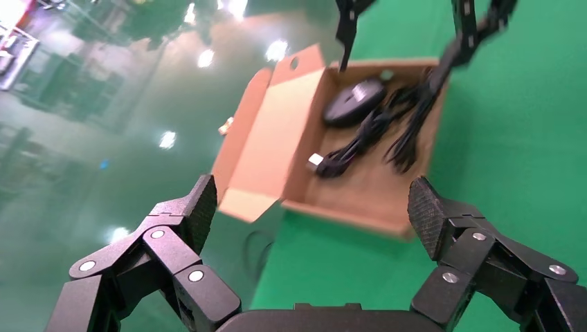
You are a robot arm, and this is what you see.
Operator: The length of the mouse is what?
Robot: 10.2 cm.
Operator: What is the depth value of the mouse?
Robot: 46.0 cm.
